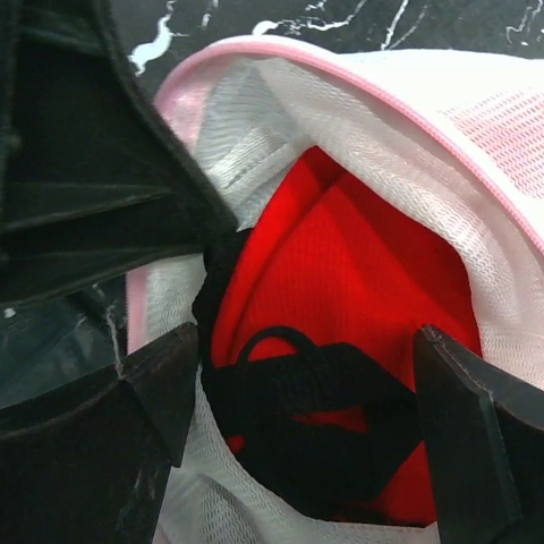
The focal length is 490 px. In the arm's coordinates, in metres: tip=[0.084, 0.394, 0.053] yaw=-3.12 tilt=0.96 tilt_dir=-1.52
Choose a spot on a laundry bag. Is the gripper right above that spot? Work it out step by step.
Laundry bag: pixel (521, 176)
Going straight down, the gripper lands at: (304, 335)
Gap right in the picture ≈ 0.056 m
Gap up in the picture ≈ 0.040 m
Picture right, in the arm's axes = (cos(yaw), sin(yaw)) = (cos(-3.12), sin(-3.12)) = (-1.000, -0.022)
Picture up, in the arm's axes = (-sin(yaw), cos(yaw)) = (0.022, -1.000)
Move = gap right × picture right + gap up × picture up = 0.056 × (-1.000, -0.022) + 0.040 × (0.022, -1.000) = (-0.055, -0.041) m
Target = tip + move = (0.084, 0.394) + (-0.055, -0.041) = (0.029, 0.353) m
Length of the move = √((-0.055)² + (-0.041)²) = 0.069 m
Lined up (within 0.02 m)? 0.069 ≥ 0.02, so no
